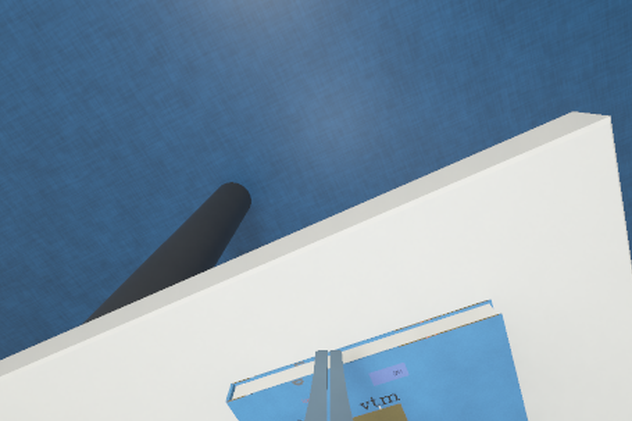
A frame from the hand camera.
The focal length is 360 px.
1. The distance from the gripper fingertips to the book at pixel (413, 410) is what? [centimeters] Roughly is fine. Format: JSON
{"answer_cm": 8}
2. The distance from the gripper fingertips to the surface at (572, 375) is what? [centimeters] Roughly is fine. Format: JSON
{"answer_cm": 16}
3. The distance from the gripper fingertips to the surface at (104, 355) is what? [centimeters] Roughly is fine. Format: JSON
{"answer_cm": 13}
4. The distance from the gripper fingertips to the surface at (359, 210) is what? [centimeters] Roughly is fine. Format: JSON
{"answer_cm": 7}
